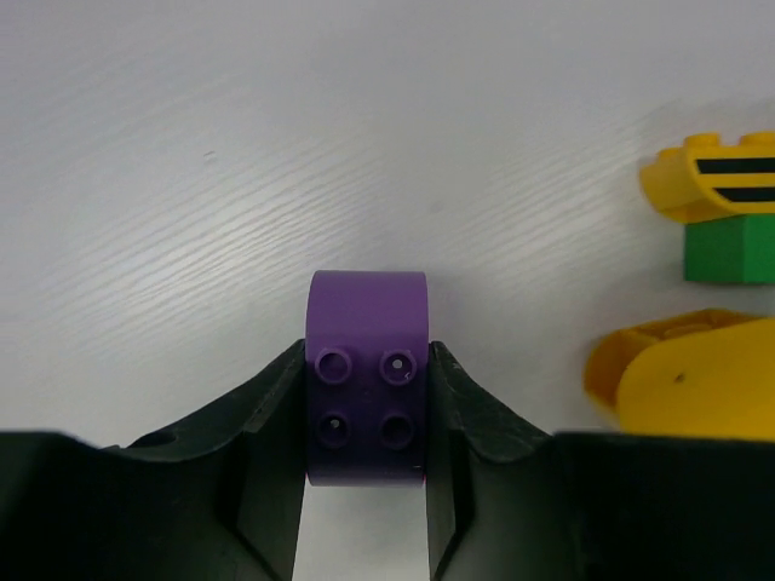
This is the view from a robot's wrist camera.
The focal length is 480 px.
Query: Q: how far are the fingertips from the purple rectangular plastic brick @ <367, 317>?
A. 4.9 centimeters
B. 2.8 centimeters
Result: B. 2.8 centimeters
